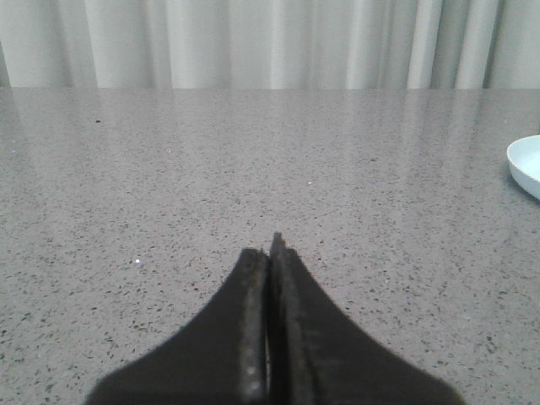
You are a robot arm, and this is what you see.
> depth of the point at (x=66, y=231)
Give it in millimetres. Tell me briefly.
About 294 mm from the camera.
> How far off is the point at (x=492, y=358) from whoever took this picture, in millimetres? Tell me briefly.
Close to 190 mm.
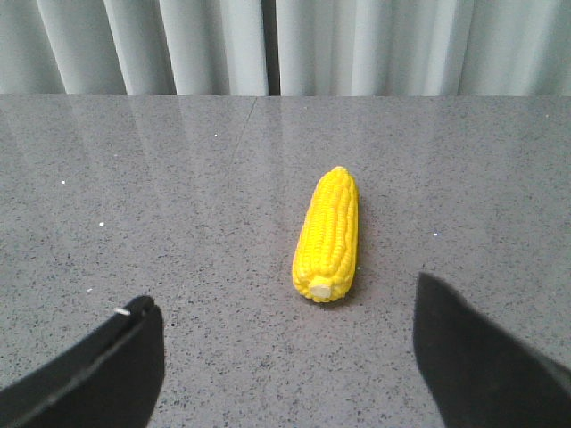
> depth of the point at (x=452, y=198)
Give it in millimetres. Tell me briefly.
About 471 mm from the camera.
> How far off is the point at (x=517, y=47) from whoever took this picture, in millimetres? Tell me briefly.
Close to 651 mm.
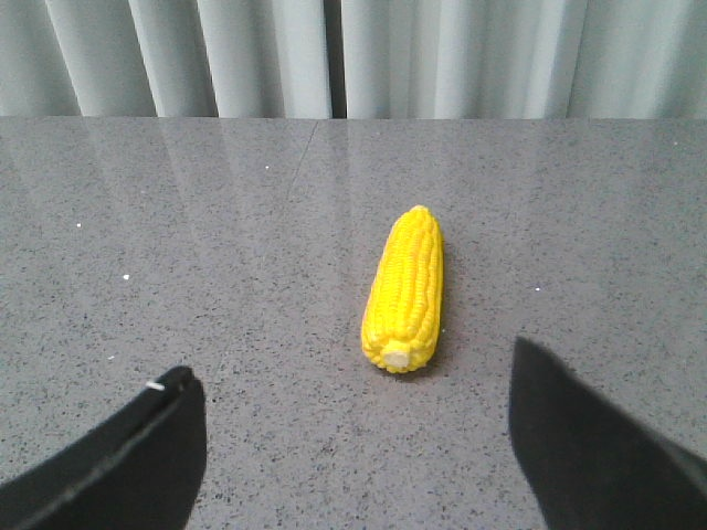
> depth of the point at (x=57, y=506)
Give it in millimetres. Tell me briefly.
About 67 mm from the camera.
> How far off is the point at (x=399, y=434) from whoever took this picture, in millimetres? Tell me briefly.
Close to 325 mm.
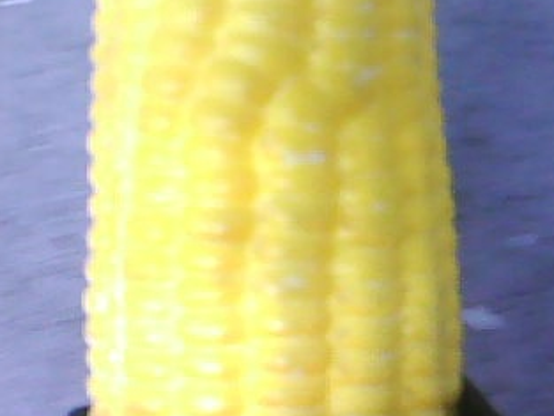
> depth of the point at (x=92, y=324)
Give it in millimetres. Tell me briefly.
About 97 mm from the camera.
> How far off is the point at (x=549, y=353) from whoever took this picture, in millimetres? Tell me briefly.
Close to 213 mm.
